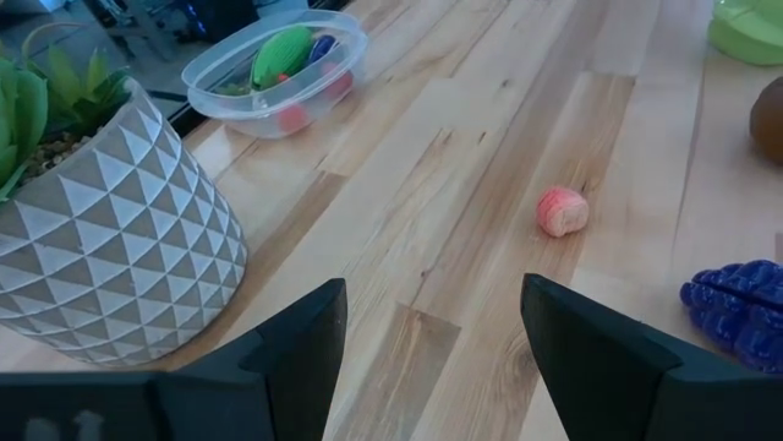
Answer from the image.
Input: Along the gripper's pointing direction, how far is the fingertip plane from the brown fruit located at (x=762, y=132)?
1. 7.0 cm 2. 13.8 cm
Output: 2.
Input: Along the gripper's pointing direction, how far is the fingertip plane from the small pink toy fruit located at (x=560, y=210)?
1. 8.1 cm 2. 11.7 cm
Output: 2.
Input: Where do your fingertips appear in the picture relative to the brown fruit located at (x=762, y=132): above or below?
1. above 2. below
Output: 2.
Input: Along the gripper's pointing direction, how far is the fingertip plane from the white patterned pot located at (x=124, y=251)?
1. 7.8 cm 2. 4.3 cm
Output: 1.
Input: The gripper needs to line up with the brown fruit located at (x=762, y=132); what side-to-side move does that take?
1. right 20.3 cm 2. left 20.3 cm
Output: 1.
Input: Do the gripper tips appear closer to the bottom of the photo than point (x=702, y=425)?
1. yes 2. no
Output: 2.
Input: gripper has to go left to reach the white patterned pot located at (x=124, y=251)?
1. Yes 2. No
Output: 1.
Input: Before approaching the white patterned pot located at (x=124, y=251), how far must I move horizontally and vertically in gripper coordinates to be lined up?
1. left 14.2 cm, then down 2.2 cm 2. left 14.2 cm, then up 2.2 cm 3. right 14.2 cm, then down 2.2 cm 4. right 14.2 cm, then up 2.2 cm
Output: 1.
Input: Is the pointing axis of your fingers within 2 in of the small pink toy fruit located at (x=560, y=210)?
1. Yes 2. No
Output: 2.
